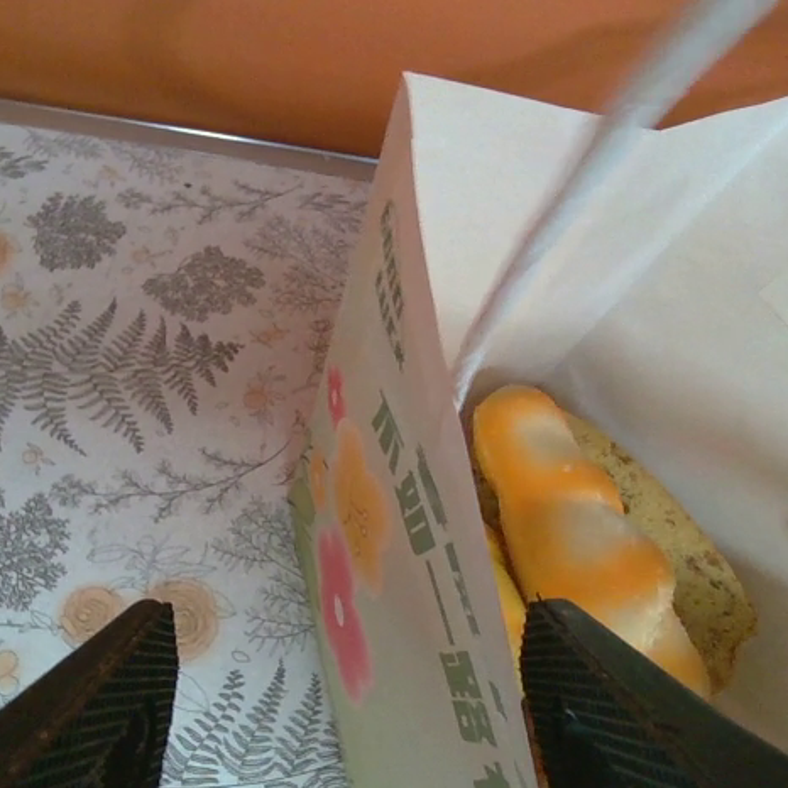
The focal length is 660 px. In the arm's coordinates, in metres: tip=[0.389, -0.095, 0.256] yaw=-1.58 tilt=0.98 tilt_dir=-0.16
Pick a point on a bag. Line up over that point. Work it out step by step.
Bag: at (700, 317)
Going straight down, the gripper lands at: (235, 723)
Error right in the picture ≈ 0.126 m
Error up in the picture ≈ 0.108 m
Picture right, in the arm's axes = (cos(yaw), sin(yaw)) = (cos(-1.58), sin(-1.58)) = (-0.009, -1.000)
Picture up, in the arm's axes = (-sin(yaw), cos(yaw)) = (1.000, -0.009)
Move = error right · picture right + error up · picture up = 0.126 · (-0.009, -1.000) + 0.108 · (1.000, -0.009) = (0.107, -0.127) m
Target = tip + move = (0.389, -0.095) + (0.107, -0.127) = (0.496, -0.222) m
Length of the move = √(0.107² + (-0.127)²) = 0.166 m
Already lined up (within 0.02 m)? 0.166 ≥ 0.02, so no
